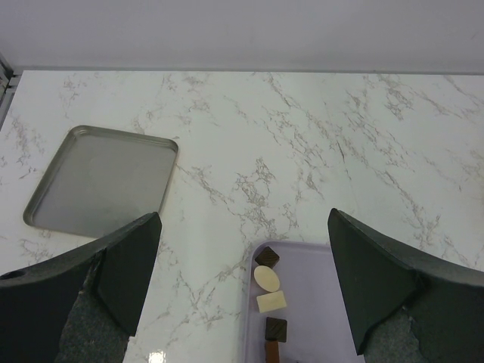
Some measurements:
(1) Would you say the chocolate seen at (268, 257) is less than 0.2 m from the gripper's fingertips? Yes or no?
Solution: No
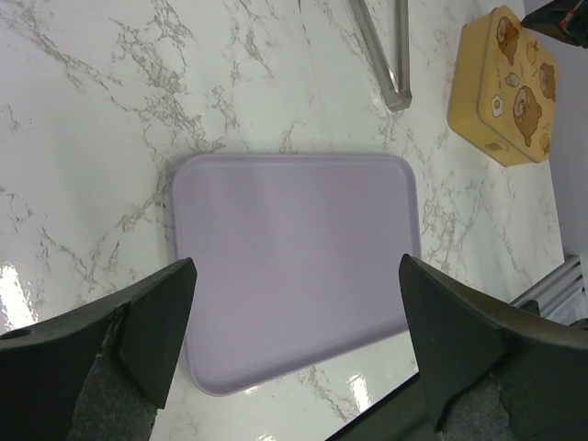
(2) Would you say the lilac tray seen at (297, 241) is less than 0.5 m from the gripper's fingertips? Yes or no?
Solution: Yes
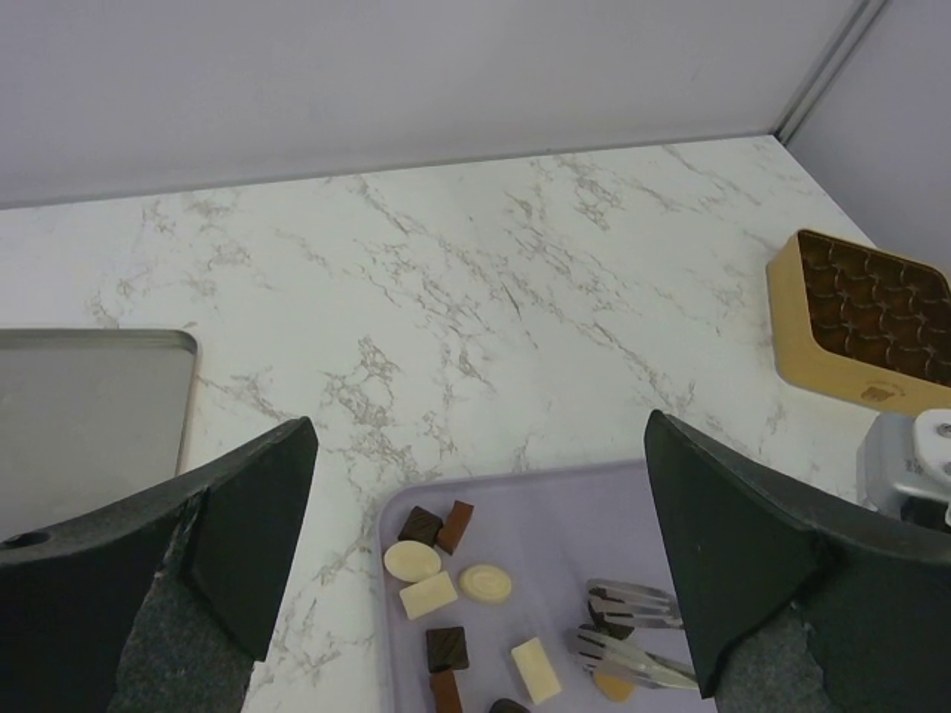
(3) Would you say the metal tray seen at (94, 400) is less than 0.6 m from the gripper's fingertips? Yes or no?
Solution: Yes
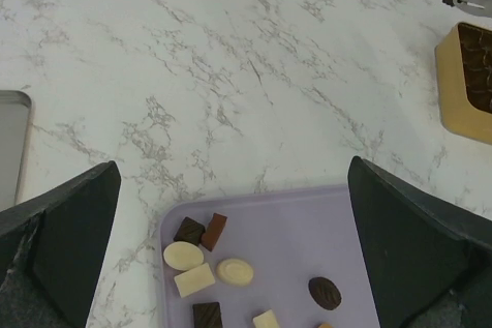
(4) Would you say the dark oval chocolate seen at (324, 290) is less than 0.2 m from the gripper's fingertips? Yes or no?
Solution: No
